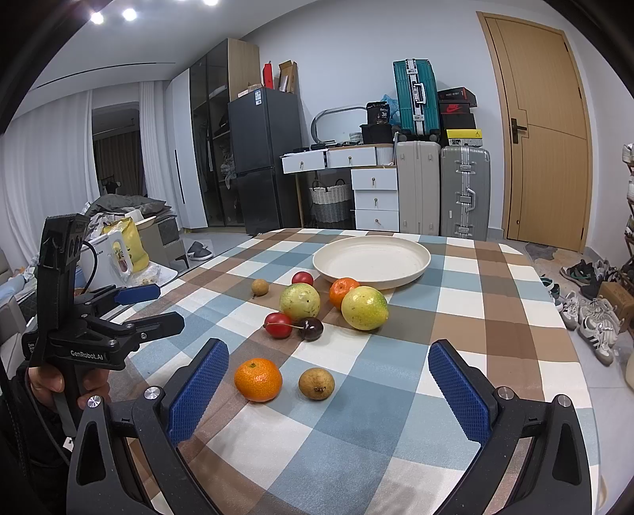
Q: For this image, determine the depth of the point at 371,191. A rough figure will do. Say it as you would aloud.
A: one hundred sixty-nine centimetres
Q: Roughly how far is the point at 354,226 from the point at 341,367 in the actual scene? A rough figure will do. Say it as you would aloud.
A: one hundred eighty-five centimetres
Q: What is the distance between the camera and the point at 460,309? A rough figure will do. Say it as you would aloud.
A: twenty-eight centimetres
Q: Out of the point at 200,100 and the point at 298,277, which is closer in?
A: the point at 298,277
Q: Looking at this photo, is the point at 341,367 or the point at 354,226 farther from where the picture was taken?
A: the point at 354,226
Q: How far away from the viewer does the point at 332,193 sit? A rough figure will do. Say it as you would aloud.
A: one hundred eighty-four centimetres
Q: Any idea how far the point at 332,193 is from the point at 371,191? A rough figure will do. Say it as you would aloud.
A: thirty-two centimetres
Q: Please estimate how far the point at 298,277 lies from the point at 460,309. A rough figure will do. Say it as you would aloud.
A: twenty-three centimetres
